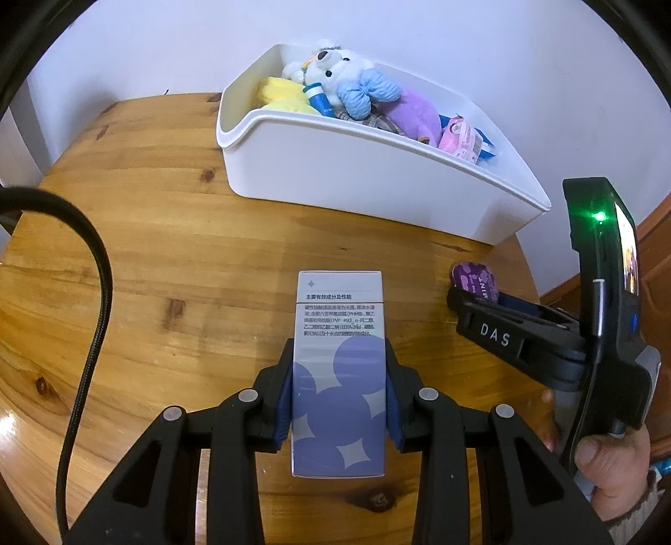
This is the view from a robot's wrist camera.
<question>Verify: width of the purple-and-white box at (339, 409) > 70 millimetres?
[a] No
[b] Yes</question>
<answer>[a]</answer>
<question>Kindly provide the distance between the yellow plush at (273, 89) and the purple-and-white box at (339, 409).
[a] 604 millimetres
[b] 404 millimetres
[c] 270 millimetres
[d] 181 millimetres</question>
<answer>[c]</answer>
<question>i need the depth for the purple-and-white box at (339, 409)
[a] 136 millimetres
[b] 90 millimetres
[c] 39 millimetres
[d] 60 millimetres</question>
<answer>[b]</answer>
